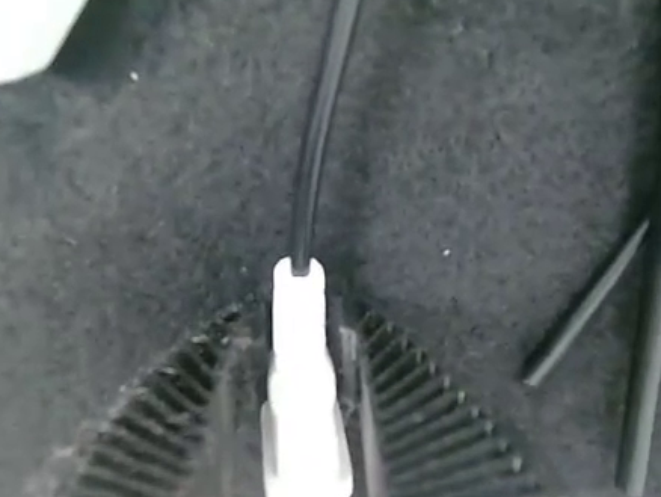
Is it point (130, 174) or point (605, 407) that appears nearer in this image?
point (130, 174)

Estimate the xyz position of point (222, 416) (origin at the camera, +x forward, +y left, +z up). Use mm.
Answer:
(99, 16, -24)

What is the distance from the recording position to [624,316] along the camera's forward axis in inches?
4.82

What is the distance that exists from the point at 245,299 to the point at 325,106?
36 mm

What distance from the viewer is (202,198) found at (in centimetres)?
10.9

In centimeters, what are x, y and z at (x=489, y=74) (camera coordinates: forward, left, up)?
(10.2, -2.4, 2.6)

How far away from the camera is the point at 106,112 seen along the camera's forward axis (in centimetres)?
10.2

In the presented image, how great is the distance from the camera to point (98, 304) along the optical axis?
11.5cm

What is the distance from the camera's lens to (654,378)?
0.126 metres

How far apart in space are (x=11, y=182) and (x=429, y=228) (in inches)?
2.61

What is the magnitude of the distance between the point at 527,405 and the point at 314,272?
0.050 metres

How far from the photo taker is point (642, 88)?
4.12 inches

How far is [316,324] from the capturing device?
11.2cm

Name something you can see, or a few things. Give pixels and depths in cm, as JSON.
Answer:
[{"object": "two-prong plug", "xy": [301, 422], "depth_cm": 11.2}]

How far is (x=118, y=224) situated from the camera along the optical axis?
0.359 feet

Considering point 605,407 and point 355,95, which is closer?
point 355,95

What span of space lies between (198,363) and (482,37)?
2.55 inches

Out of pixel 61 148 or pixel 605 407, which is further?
pixel 605 407
